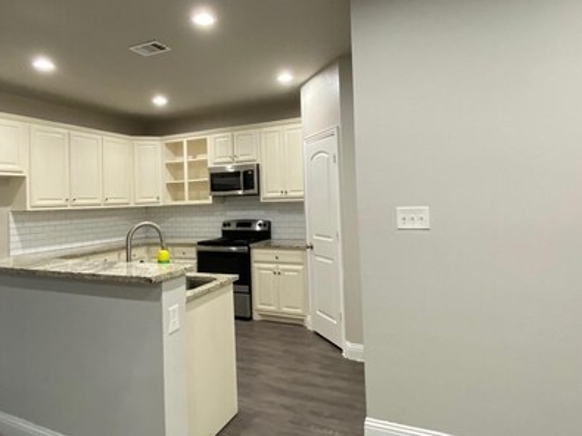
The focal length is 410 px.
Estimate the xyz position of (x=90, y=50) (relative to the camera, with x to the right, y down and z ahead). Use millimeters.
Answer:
(-1643, -1372, 3166)

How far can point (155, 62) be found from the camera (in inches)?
139

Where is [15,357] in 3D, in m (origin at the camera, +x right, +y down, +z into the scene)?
(-1.69, 0.84, 2.47)

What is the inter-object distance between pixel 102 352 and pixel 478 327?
197 cm

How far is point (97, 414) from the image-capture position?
2209 mm

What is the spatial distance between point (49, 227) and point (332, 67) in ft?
12.2

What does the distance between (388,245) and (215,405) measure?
1.44 meters

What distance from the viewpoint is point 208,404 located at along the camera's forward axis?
251 centimetres

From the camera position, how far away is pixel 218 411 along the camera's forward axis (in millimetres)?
2607

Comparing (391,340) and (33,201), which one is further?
(33,201)

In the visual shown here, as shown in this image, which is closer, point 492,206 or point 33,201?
point 492,206

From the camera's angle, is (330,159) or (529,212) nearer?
(529,212)

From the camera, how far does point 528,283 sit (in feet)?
7.01

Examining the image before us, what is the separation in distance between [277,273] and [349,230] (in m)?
1.41

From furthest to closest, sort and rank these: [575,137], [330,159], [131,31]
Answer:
1. [330,159]
2. [131,31]
3. [575,137]

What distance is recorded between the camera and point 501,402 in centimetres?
222

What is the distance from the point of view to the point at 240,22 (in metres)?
2.81

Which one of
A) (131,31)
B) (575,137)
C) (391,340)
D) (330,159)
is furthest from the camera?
(330,159)

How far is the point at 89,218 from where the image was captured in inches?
208

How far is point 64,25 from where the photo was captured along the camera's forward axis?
2691 mm

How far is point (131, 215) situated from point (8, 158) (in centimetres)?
213

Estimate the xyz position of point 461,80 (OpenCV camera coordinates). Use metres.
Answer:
(0.90, -0.74, 2.18)

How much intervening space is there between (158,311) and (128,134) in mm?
4581
